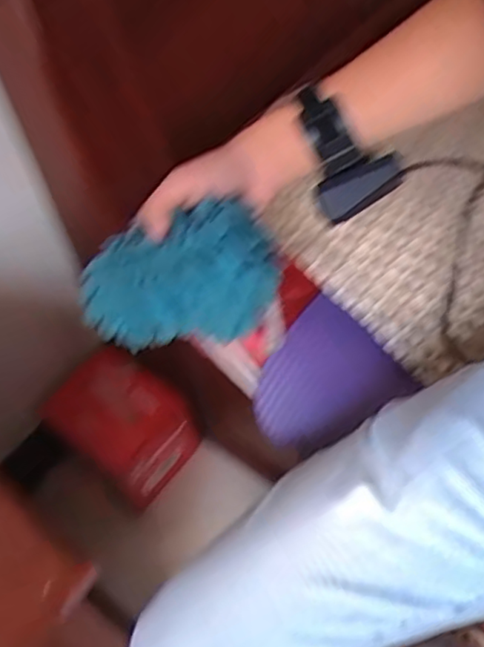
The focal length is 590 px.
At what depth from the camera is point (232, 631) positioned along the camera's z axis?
42.8cm

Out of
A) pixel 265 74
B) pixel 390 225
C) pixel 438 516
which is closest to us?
pixel 438 516

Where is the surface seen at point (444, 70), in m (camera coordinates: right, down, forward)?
(0.143, -0.179, 0.419)

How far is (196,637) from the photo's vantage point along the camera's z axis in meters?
0.435

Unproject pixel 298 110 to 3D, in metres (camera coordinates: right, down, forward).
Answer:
(0.042, -0.160, 0.443)

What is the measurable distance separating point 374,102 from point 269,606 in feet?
1.221

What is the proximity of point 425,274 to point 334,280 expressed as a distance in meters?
0.089

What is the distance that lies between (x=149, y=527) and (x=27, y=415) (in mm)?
317

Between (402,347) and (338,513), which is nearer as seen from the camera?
(338,513)

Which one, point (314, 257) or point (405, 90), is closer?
point (405, 90)

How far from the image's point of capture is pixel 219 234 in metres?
0.418

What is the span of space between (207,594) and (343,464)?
14.2cm

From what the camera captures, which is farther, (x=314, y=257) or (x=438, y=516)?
(x=314, y=257)

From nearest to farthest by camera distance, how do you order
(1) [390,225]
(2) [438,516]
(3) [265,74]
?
(2) [438,516], (1) [390,225], (3) [265,74]

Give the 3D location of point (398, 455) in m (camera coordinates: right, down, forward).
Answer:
(0.113, 0.095, 0.430)

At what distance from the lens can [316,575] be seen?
0.431m

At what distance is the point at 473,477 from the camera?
410 millimetres

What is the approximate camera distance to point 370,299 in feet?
1.991

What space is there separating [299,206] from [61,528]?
69.2 centimetres

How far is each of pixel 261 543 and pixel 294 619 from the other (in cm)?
5.6

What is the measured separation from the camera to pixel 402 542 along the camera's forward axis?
42.5 centimetres

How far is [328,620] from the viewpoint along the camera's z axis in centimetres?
42.9

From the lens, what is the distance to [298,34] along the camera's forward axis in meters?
1.142
